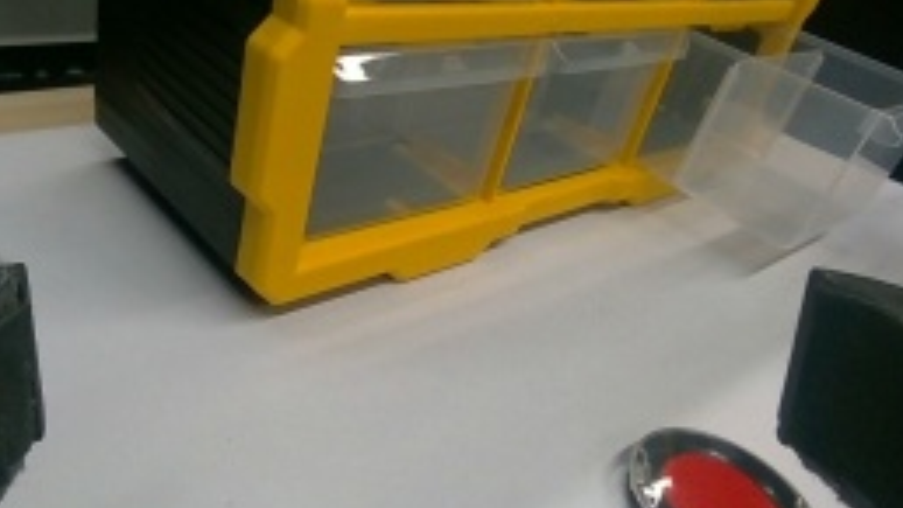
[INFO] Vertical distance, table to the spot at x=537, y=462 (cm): 0.0
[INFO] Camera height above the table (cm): 19.2
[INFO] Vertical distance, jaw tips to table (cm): 12.7
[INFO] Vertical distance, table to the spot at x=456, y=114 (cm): 7.3
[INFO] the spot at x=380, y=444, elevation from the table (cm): 0.0
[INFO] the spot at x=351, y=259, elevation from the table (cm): 2.2
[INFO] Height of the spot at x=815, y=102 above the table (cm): 9.7
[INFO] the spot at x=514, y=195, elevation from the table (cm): 2.4
